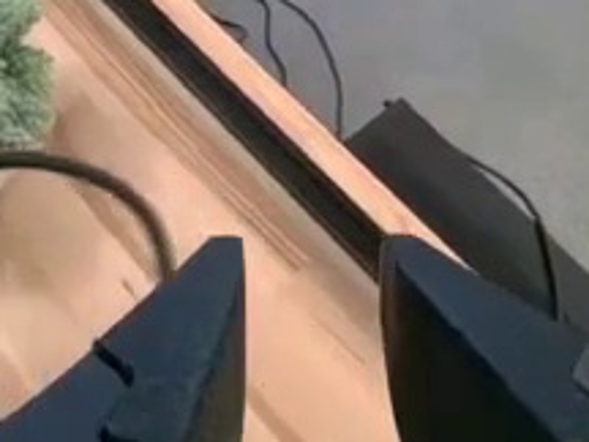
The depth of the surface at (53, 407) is 6.5 cm.
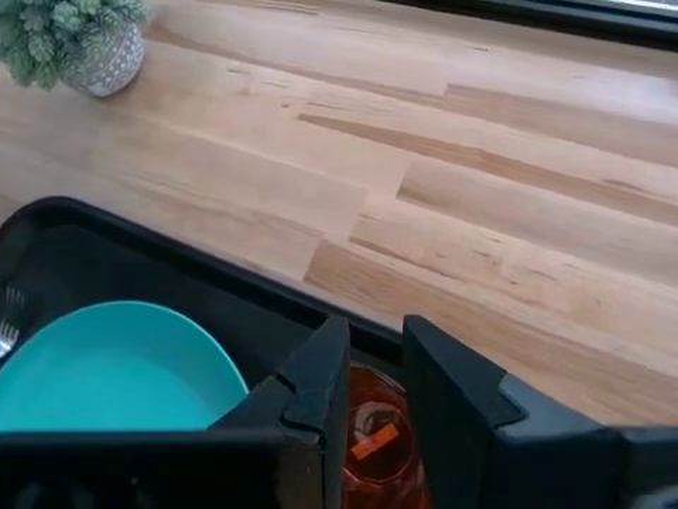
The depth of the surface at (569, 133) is 35.8 cm.
